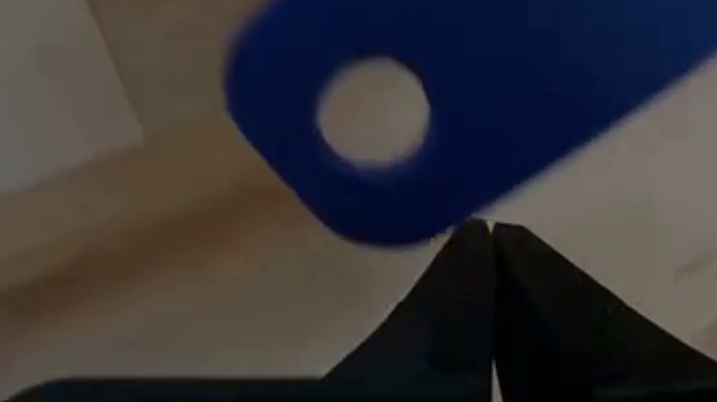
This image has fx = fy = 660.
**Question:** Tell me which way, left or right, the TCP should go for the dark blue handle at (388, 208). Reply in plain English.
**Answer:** To line up with the dark blue handle at (388, 208), the gripper must shift left.

